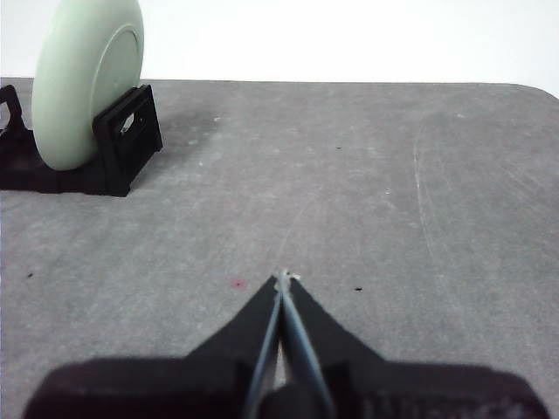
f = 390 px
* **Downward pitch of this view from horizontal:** 34 deg
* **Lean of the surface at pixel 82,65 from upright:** 11 deg
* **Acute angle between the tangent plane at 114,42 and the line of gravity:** 21 deg
